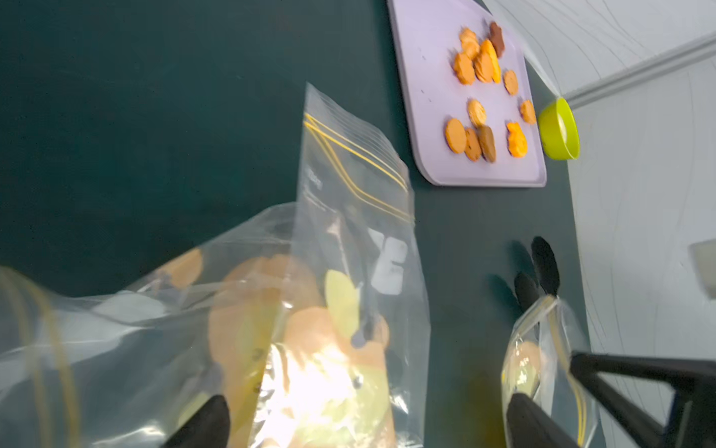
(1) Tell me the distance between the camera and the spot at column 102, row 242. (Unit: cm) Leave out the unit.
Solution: 17.3
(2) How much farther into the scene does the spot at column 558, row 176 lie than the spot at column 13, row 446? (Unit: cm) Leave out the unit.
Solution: 53.2
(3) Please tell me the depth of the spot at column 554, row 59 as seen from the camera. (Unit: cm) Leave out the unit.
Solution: 71.8
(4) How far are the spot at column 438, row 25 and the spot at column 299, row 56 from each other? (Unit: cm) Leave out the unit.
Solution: 24.3
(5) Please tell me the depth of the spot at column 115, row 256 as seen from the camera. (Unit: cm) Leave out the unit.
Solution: 17.6
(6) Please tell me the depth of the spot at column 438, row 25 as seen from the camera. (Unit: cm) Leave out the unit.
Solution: 43.2
